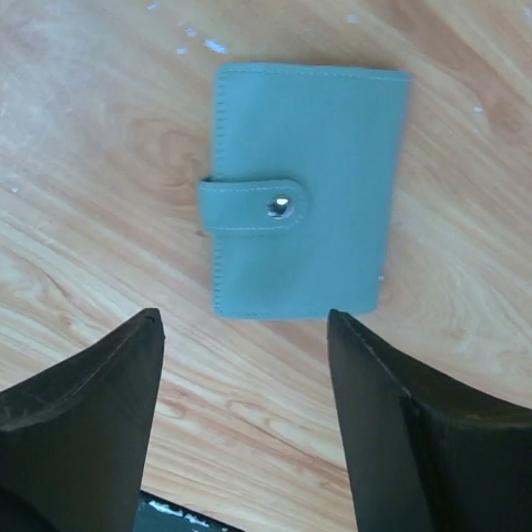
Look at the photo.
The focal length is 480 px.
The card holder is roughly eight centimetres across.
